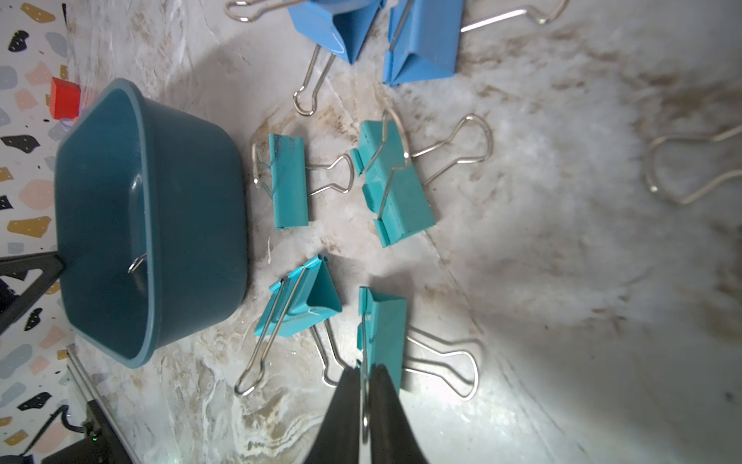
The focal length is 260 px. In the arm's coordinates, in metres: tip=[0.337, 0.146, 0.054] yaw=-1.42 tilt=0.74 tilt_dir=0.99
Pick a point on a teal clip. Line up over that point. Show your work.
Teal clip: at (385, 333)
Going straight down, the gripper lands at: (406, 346)
Gap right in the picture ≈ -0.006 m
Gap up in the picture ≈ 0.007 m
Picture right, in the arm's axes = (cos(yaw), sin(yaw)) = (cos(-1.42), sin(-1.42)) = (0.150, -0.989)
Picture up, in the arm's axes = (-sin(yaw), cos(yaw)) = (0.989, 0.150)
Move = gap right · picture right + gap up · picture up = -0.006 · (0.150, -0.989) + 0.007 · (0.989, 0.150) = (0.006, 0.007) m
New position = tip + move = (0.337, 0.146) + (0.006, 0.007) = (0.343, 0.153) m
Length of the move = √(0.006² + 0.007²) = 0.009 m
Lined up to begin with (within 0.02 m)? 0.009 < 0.02, so yes
